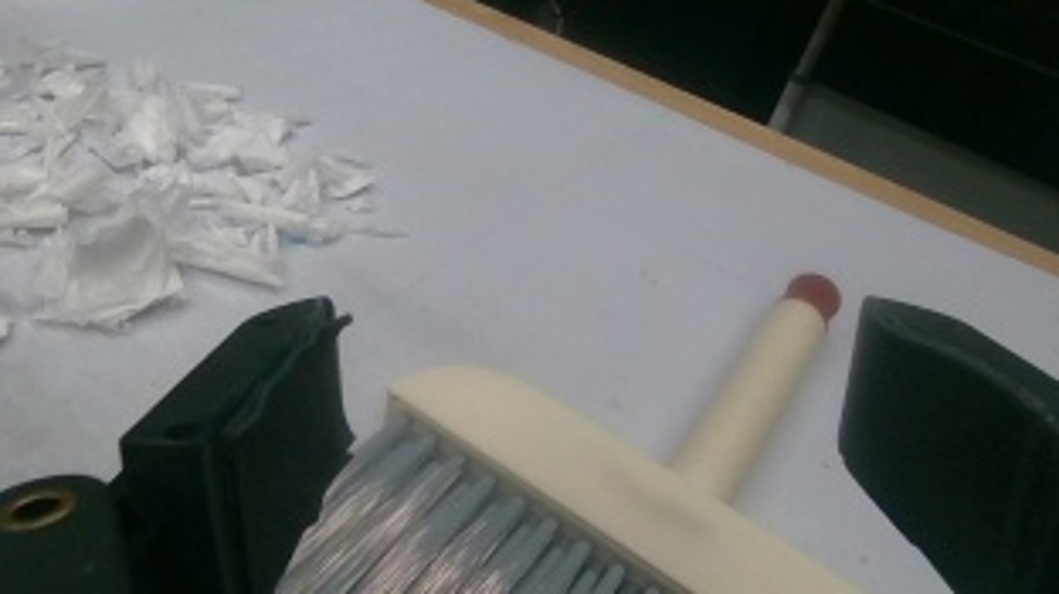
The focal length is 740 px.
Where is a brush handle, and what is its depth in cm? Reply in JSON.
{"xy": [728, 439], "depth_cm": 24.1}
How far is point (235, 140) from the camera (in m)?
0.32
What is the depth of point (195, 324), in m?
0.23
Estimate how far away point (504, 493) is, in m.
0.20
